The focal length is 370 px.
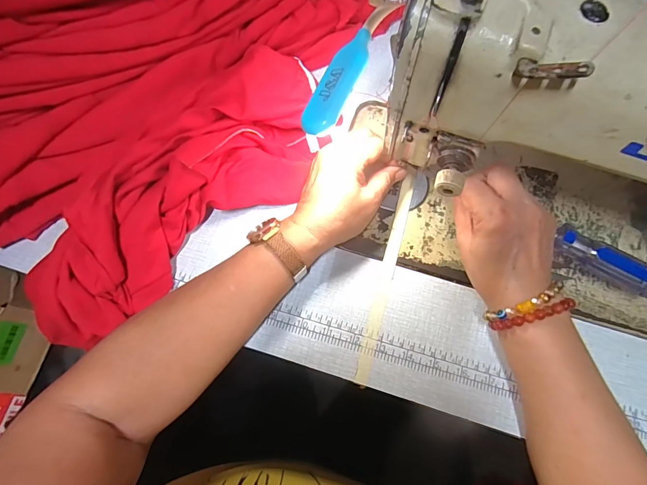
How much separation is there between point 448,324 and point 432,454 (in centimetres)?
24.6

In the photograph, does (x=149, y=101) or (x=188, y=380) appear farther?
(x=149, y=101)

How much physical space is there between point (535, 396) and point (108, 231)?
37.2 cm

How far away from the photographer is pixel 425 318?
0.343m

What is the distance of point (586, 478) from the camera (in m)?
0.247

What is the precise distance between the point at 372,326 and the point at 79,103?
33.6 cm

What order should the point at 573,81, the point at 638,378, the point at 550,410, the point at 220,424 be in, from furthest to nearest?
the point at 220,424 > the point at 638,378 > the point at 550,410 > the point at 573,81

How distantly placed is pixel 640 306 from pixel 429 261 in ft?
0.667

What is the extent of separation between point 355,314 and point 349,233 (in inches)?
3.10

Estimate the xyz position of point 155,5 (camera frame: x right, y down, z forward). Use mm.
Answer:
(-145, -206, 325)

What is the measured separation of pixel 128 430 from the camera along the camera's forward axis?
0.270 meters

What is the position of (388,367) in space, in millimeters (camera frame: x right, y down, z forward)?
(59, 114, 331)

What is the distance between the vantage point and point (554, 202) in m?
0.372

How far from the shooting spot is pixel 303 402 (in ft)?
1.774

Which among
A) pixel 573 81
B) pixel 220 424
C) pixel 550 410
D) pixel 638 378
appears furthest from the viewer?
pixel 220 424

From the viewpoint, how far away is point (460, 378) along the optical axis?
0.326 metres

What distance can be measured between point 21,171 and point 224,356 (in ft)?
0.808

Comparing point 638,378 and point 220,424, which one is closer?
point 638,378

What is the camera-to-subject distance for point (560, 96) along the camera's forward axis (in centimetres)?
18.1

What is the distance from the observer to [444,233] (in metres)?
0.367

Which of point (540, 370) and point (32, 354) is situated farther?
point (32, 354)

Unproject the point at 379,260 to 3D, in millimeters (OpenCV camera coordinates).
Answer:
(57, 18, 363)

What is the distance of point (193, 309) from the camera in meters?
0.289
